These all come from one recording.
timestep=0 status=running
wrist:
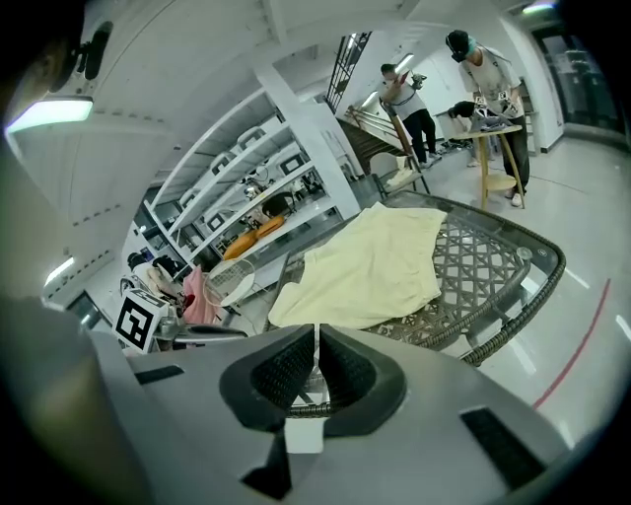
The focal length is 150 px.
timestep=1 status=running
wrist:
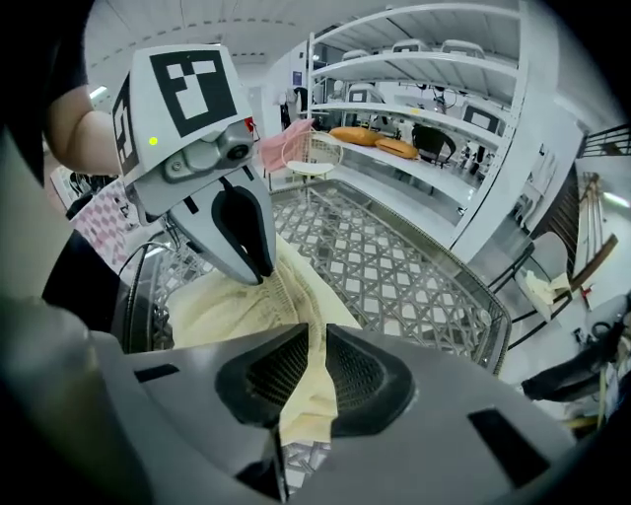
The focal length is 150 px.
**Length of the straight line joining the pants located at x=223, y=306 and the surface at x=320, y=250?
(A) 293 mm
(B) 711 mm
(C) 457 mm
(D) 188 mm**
D

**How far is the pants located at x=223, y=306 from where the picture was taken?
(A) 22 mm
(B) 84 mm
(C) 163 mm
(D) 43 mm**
C

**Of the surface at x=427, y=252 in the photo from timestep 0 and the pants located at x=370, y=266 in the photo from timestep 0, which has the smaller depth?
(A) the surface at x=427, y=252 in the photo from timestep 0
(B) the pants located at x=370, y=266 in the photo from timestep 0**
A

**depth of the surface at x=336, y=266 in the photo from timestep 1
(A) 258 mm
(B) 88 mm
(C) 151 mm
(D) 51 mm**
A

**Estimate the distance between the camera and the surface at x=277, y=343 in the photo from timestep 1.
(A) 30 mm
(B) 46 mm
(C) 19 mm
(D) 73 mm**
D

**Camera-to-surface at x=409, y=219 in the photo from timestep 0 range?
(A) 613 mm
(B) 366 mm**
B

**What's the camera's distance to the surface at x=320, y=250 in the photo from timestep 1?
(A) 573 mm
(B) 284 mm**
B

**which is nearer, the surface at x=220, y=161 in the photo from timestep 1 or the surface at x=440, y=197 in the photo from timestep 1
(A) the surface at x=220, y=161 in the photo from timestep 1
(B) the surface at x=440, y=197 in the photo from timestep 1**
A

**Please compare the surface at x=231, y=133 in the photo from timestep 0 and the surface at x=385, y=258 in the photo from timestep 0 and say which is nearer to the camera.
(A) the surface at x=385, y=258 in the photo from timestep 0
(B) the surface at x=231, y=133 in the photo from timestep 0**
A

